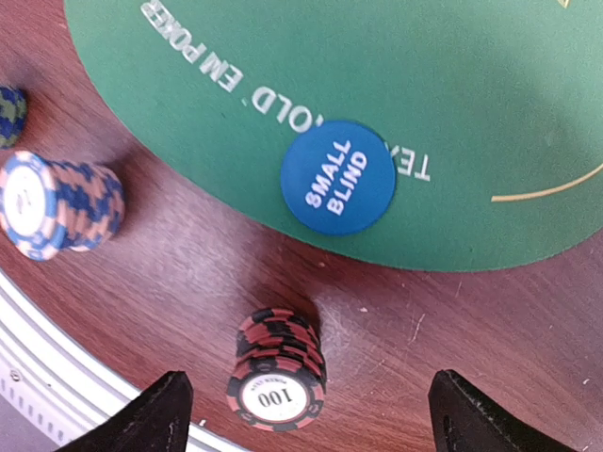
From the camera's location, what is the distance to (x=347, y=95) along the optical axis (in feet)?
0.433

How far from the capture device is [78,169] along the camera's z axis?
11.1 centimetres

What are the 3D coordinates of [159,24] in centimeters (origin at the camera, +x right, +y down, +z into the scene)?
(-7.2, -9.9, 12.5)

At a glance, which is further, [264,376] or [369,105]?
[369,105]

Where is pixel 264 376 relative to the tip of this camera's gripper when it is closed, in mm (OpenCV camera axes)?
(-18, 4, 20)

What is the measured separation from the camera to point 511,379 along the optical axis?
0.520 feet

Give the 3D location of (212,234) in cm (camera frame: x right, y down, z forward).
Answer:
(-4.3, 0.5, 14.3)

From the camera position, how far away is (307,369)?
11.5 centimetres

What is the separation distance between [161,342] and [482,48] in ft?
0.745

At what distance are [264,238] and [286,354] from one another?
0.172ft

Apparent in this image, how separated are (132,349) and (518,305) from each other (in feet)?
0.723

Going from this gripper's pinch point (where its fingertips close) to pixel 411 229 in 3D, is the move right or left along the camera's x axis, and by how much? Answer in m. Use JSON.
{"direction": "right", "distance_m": 0.046}

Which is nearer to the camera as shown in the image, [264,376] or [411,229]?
[264,376]

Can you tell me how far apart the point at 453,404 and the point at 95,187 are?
0.157m

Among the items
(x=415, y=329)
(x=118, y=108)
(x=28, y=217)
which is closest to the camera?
(x=28, y=217)

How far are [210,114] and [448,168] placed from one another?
0.111 m

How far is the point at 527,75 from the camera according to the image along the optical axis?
5.09 inches

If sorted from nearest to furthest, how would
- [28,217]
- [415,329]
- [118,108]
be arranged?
[28,217], [118,108], [415,329]

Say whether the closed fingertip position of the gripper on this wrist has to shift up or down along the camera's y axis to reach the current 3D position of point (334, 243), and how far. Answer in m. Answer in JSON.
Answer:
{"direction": "up", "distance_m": 0.046}

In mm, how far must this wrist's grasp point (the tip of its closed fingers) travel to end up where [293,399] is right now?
27

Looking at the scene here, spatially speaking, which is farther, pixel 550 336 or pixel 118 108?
pixel 550 336

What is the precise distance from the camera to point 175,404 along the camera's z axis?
0.084 m

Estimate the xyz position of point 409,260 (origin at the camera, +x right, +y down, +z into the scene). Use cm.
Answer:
(4.8, 1.7, 14.3)

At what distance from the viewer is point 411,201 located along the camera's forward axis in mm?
139

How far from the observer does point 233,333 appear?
15.1cm

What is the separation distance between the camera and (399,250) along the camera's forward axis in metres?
0.142

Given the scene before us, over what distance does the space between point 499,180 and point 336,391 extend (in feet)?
0.454
